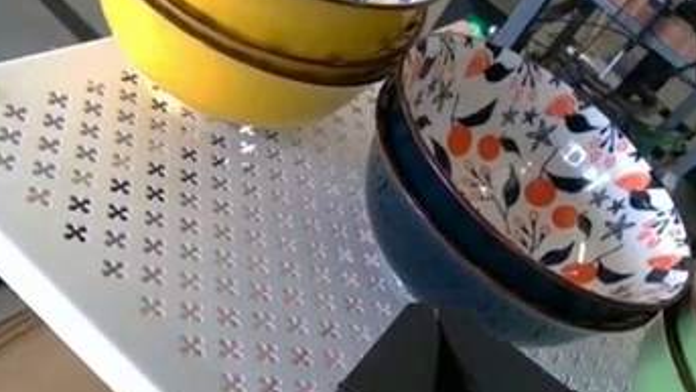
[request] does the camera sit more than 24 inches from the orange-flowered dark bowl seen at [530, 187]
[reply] Nope
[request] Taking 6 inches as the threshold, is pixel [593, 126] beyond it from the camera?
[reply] Yep
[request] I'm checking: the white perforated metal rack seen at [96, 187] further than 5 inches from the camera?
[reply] Yep
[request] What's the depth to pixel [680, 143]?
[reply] 109.2 inches, roughly.
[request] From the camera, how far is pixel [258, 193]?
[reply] About 9.7 inches from the camera.
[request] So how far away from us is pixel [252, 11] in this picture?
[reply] Depth: 7.8 inches.
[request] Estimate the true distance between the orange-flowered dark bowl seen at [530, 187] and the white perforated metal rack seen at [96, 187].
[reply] 6.5 inches
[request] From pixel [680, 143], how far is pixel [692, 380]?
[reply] Estimated: 115.0 inches.
